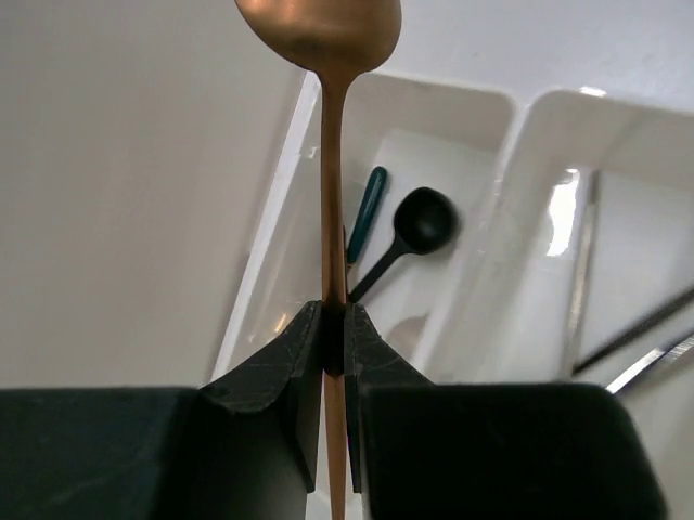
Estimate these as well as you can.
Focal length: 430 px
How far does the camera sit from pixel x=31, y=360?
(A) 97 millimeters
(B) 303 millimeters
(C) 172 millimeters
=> B
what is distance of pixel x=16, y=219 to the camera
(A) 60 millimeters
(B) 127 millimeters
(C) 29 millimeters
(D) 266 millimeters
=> D
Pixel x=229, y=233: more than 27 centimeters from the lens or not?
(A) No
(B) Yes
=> B
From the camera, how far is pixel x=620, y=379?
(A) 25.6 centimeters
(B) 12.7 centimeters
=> A
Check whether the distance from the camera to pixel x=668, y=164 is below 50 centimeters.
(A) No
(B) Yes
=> B
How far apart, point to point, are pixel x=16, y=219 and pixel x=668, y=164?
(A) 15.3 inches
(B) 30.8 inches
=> A
